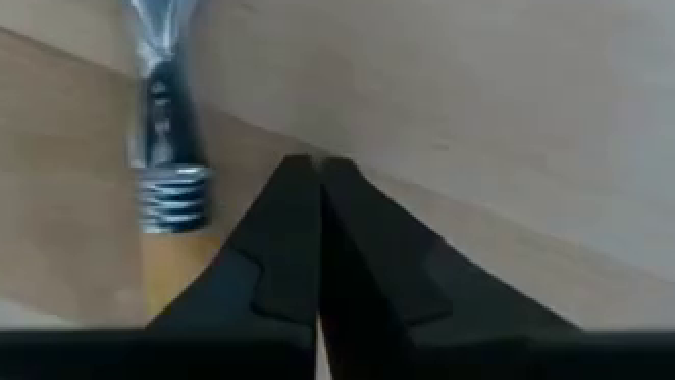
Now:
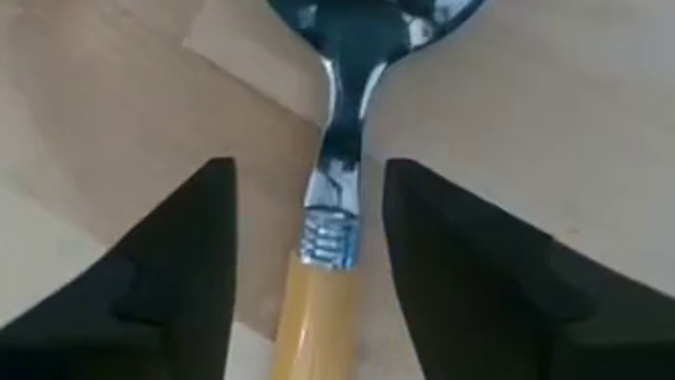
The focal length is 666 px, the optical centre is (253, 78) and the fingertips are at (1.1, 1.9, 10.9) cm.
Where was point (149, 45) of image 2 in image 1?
out of view
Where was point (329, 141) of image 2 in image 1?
[146, 86]
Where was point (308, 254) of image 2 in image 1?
[158, 222]
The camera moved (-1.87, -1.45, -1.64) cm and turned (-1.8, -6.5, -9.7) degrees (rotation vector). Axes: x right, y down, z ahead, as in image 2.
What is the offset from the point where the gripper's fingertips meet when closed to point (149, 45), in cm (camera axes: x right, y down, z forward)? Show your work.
Same point in image 1: out of view, so can't triangulate
Depth: about 12.6 cm
Right of the camera = (x - centre x) * depth / focal length = (149 - 253) * 12.6 / 666 = -2.0 cm
Down from the camera = (y - centre y) * depth / focal length = (45 - 78) * 12.6 / 666 = -0.6 cm
Offset = (right, down, depth) - fingertips = (-2.0, -0.6, 12.6) - (1.1, 1.9, 10.9) = (-3.1, -2.5, 1.7) cm
Between the fingers? no
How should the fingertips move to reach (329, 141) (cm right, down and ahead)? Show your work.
Same point in image 1: (146, 86)
Lens distortion: small
Corrected for the turn = (146, 86) rotated by (1.8, 6.5, 9.7) degrees = (224, 54)
Shift in x = 224 - 329 = -105 px
Pixels from centre = 224 - 253 = -29 px
Depth = (focal length * move right - pixels from centre * move ahead) / shift = (666 * (-1.87) - (-29) * (-1.64)) / (-105) = (-1245.42 - 47.56) / (-105) = -1292.98 / (-105) = 12.3 cm
Right of the camera = (x - centre x) * depth / focal length = (329 - 253) * 12.3 / 666 = 1.4 cm
Down from the camera = (y - centre y) * depth / focal length = (141 - 78) * 12.3 / 666 = 1.2 cm
Offset = (right, down, depth) - fingertips = (1.4, 1.2, 12.3) - (1.1, 1.9, 10.9) = (0.3, -0.7, 1.4) cm
Between the fingers? no
